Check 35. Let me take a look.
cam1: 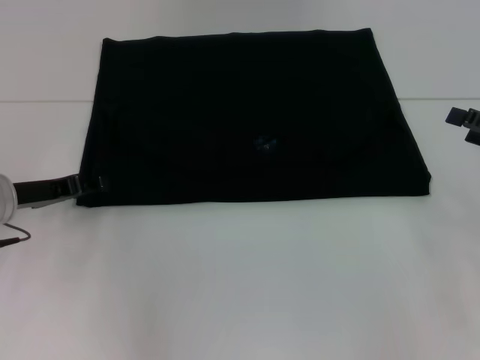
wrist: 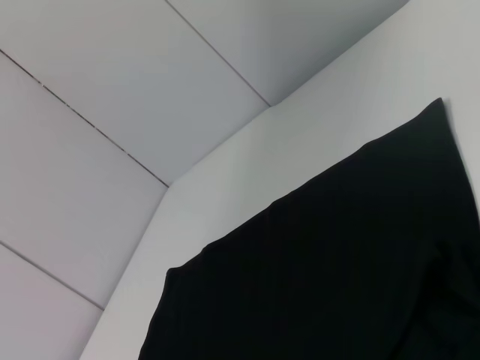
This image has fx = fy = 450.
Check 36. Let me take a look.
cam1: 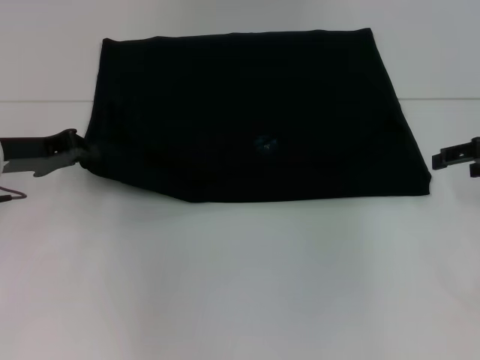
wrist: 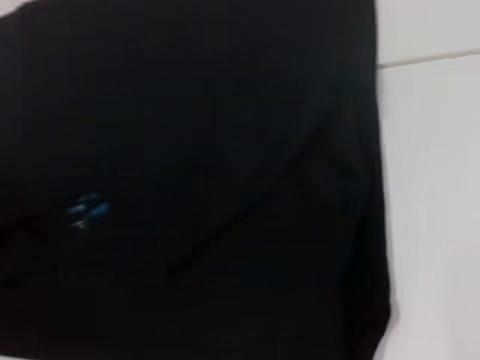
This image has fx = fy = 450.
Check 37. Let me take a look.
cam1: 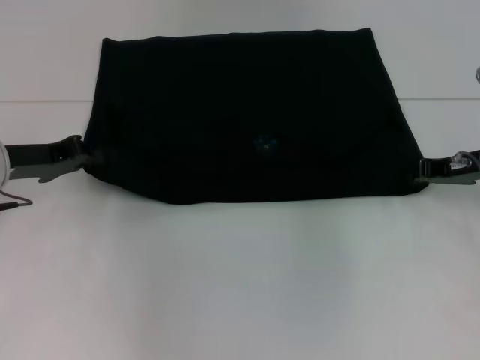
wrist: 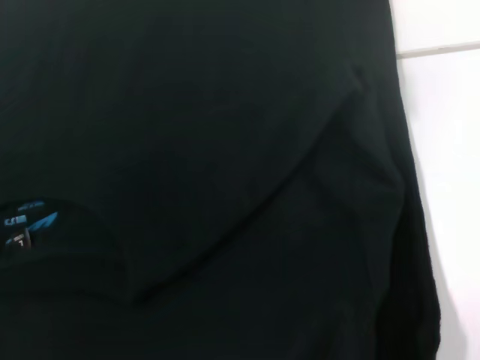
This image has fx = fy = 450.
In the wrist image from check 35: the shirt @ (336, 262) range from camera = 47.3 centimeters
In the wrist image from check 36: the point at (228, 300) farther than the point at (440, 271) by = 3.9 centimeters
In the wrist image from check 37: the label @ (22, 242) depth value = 29.1 centimeters
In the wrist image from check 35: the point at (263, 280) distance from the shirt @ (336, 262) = 11.9 centimeters
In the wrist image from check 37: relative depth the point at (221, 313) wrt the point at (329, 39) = -7.3 centimeters
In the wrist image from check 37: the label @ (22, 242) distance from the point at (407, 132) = 24.2 centimeters
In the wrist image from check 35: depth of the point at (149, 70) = 101.8 centimeters
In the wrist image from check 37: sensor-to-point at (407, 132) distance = 24.7 centimeters
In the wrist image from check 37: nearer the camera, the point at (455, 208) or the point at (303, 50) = the point at (455, 208)
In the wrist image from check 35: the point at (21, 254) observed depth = 90.8 centimeters
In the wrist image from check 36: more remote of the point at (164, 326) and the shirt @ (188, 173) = the shirt @ (188, 173)
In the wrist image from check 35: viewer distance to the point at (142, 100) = 107.4 centimeters
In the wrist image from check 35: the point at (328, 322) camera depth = 42.2 centimeters
